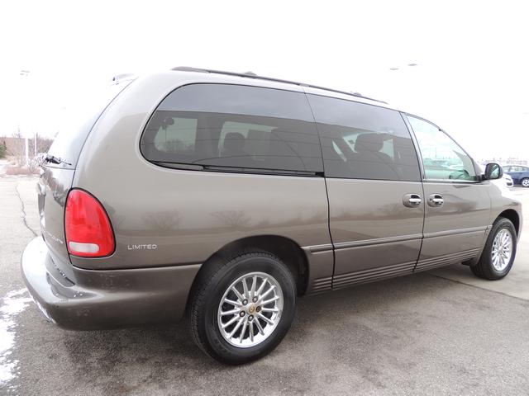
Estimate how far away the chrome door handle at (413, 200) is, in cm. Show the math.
Endpoints: (403, 200), (422, 200)
Physical size ≈ 14.7 cm
Size in pixels = 422 − 403 = 19 px
Focal length ≈ 370 px
Distance from the camera = focal length × physical size / size in pixels = 370 × 14.7 / 19 = 286.3 cm
